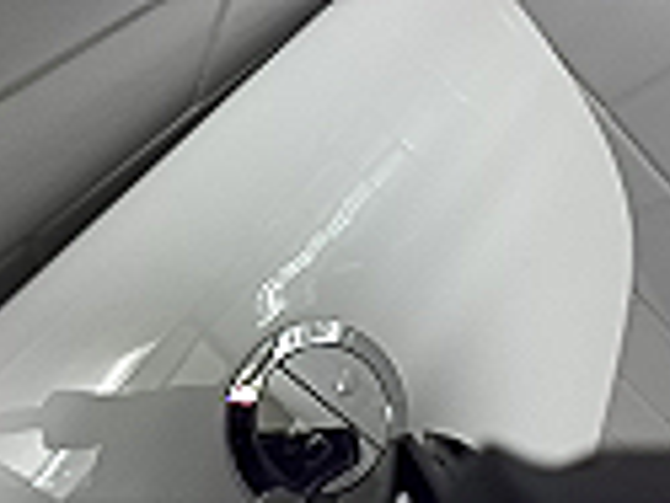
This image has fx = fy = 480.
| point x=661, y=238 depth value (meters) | 0.34 |
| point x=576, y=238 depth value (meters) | 0.22 |
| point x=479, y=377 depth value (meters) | 0.18 |
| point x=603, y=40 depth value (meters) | 0.29 |
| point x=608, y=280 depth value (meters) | 0.22 |
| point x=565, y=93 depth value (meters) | 0.25 |
